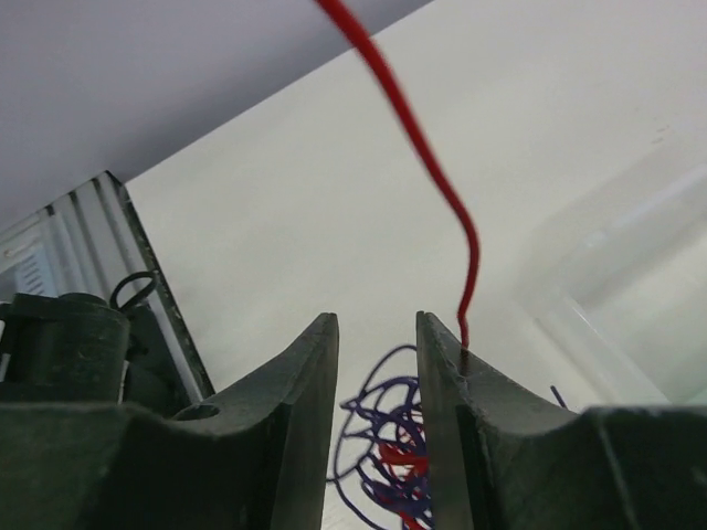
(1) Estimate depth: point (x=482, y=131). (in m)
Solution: 0.468 meters.
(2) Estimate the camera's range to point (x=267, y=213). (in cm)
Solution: 48.4 centimeters.
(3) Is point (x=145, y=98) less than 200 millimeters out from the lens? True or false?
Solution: False.
